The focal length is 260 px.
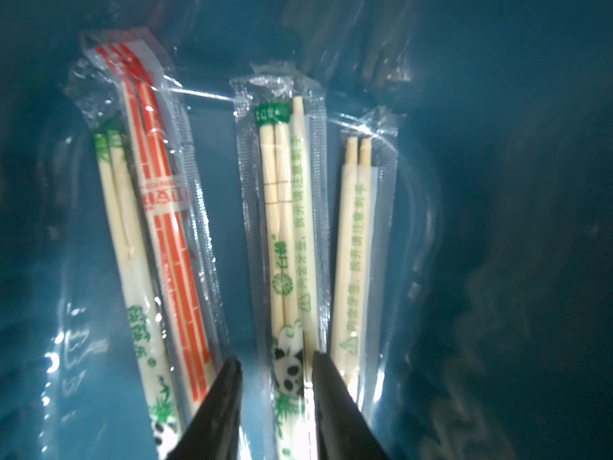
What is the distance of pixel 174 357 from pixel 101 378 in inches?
1.59

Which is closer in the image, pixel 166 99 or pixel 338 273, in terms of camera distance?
pixel 166 99

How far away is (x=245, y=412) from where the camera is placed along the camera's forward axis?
0.102 metres

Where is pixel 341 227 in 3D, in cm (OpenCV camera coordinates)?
(1.3, -0.1, 9.7)

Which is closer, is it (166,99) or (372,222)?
(166,99)

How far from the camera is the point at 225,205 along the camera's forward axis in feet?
0.289

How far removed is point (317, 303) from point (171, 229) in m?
0.059

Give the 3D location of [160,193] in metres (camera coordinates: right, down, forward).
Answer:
(-0.045, -0.011, 0.074)

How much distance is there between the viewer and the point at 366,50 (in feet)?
0.249

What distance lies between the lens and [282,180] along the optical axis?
8.0 centimetres

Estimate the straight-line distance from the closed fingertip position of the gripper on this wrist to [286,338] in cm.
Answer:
2.0

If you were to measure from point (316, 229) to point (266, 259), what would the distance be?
21mm

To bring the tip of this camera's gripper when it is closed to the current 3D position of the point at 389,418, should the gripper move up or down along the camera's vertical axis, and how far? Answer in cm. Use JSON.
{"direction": "down", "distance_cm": 2.3}

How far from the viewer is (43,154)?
7.4 cm

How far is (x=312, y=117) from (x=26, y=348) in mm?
124

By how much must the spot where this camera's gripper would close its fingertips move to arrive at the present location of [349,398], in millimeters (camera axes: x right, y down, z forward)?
(21, -4, -21)

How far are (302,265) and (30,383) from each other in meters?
0.106

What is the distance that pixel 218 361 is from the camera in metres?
0.088

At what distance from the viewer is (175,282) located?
78 millimetres

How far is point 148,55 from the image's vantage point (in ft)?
0.219

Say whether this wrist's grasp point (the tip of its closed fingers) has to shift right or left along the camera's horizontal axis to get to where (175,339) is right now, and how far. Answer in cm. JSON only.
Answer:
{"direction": "left", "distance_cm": 3.3}

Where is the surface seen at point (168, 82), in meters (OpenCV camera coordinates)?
(-0.041, -0.041, 0.071)

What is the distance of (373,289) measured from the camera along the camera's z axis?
107 mm

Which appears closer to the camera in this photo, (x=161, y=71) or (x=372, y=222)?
(x=161, y=71)

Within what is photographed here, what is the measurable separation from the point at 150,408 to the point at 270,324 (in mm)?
48
